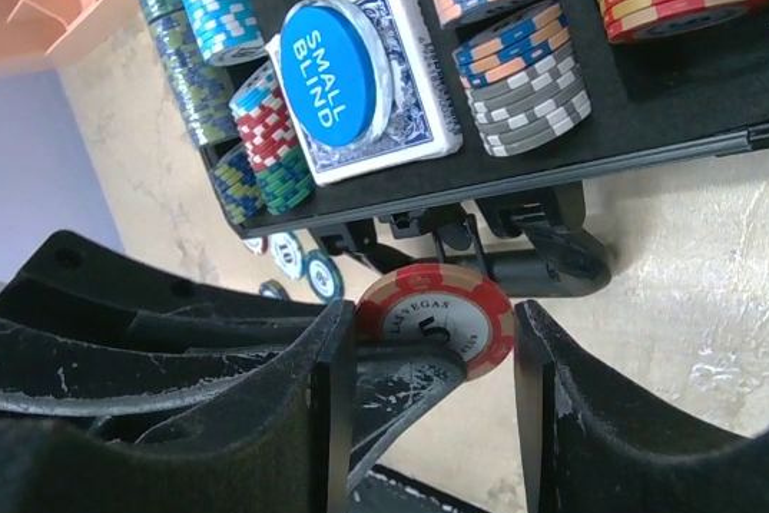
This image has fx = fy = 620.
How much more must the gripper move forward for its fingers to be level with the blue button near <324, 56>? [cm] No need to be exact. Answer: 11
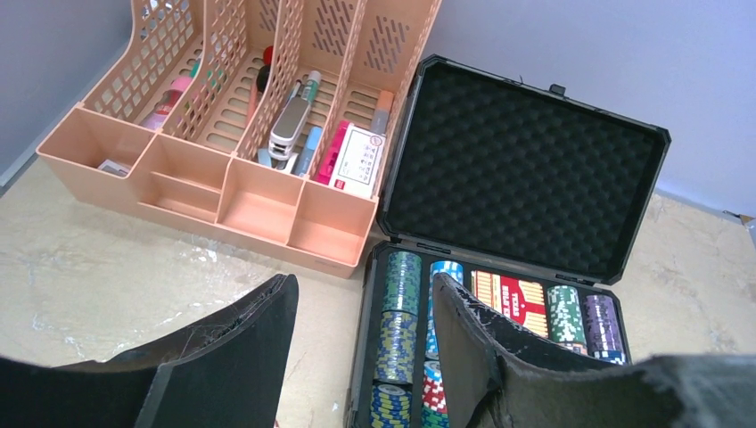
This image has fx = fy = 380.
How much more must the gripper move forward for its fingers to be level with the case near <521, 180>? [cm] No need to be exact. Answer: 28
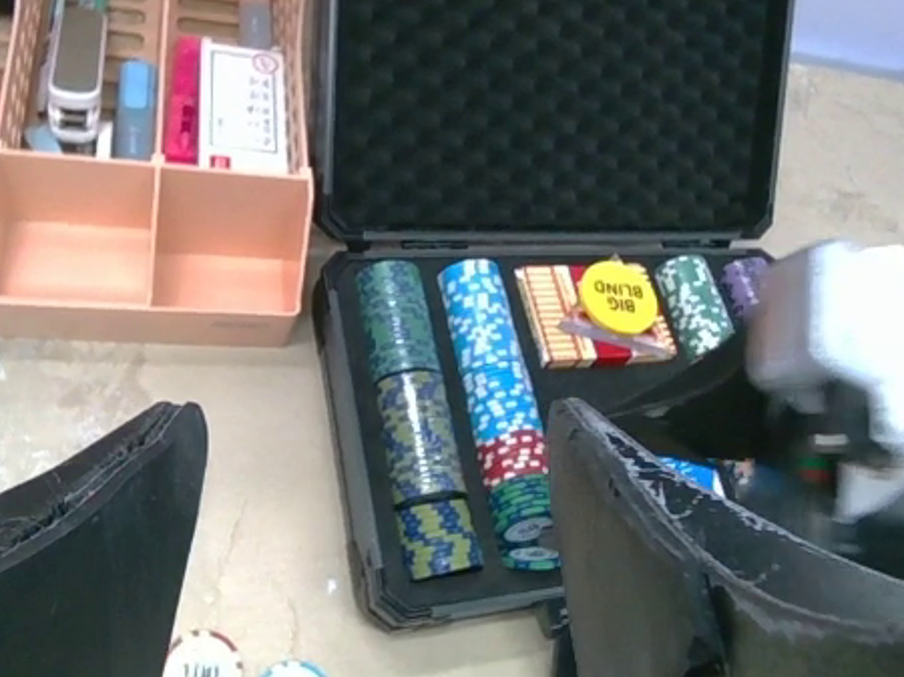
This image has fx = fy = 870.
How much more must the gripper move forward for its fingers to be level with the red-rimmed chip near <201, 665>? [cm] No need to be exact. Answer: 6
